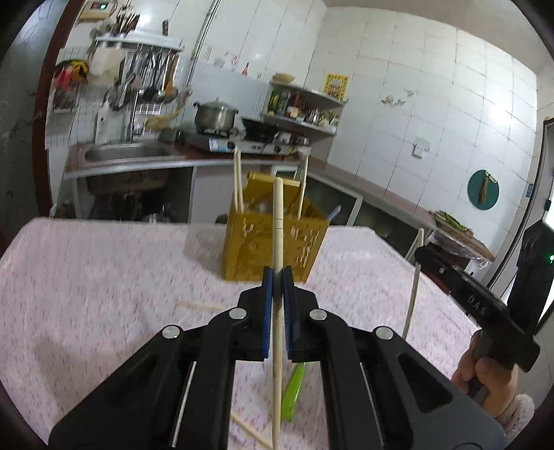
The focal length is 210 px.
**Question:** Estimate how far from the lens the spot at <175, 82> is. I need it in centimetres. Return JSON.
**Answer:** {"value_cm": 106.1}

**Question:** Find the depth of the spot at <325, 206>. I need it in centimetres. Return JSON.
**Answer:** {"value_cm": 158.5}

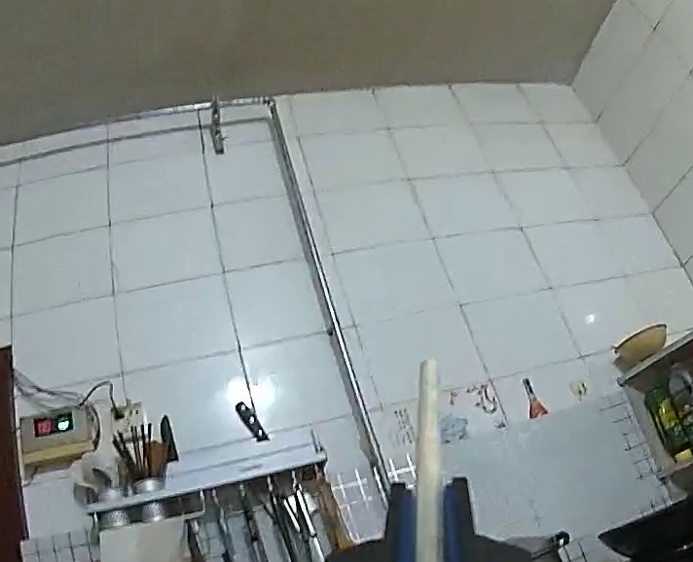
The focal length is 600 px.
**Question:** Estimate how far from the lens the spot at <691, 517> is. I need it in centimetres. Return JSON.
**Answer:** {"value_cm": 106.2}

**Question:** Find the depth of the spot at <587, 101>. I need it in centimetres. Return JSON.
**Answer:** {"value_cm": 240.4}

